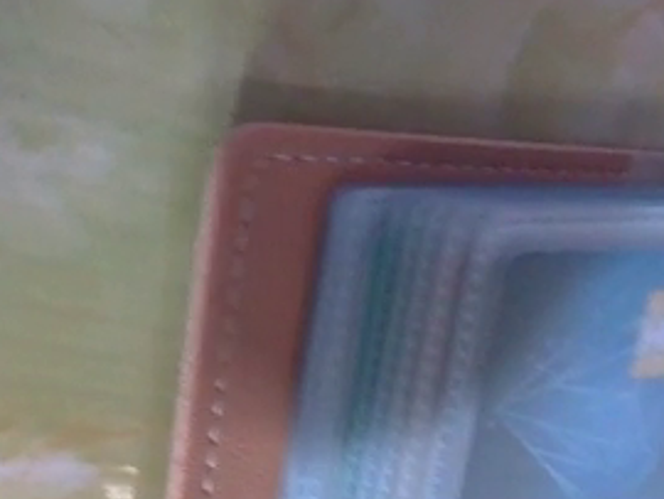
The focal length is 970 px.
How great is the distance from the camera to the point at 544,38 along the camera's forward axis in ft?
0.385

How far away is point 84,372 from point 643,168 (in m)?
0.079

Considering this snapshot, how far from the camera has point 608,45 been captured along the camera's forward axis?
0.124 m

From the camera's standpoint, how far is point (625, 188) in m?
0.123

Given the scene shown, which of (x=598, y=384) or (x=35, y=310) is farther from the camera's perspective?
(x=598, y=384)

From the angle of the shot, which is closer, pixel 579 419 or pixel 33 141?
pixel 33 141

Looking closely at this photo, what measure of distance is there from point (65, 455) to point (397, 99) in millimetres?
52

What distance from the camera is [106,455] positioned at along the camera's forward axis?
98mm

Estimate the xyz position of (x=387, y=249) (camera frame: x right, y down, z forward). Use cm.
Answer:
(0.6, 0.0, 10.2)

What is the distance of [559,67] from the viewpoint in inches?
4.73

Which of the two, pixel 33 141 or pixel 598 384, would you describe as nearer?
pixel 33 141

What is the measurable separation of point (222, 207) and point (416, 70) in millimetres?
27

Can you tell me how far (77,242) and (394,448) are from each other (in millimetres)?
41

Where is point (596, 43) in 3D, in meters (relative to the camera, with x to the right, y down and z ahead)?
(0.032, -0.025, 0.123)

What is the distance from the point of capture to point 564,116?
12.3 cm

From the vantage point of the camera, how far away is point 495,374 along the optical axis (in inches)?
4.17

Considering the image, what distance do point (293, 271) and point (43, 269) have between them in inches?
1.08

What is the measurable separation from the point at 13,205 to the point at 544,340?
58 mm

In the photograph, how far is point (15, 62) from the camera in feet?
0.271

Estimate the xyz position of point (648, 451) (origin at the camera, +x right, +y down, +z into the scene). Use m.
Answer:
(0.038, 0.025, 0.121)

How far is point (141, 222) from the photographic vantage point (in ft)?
0.307
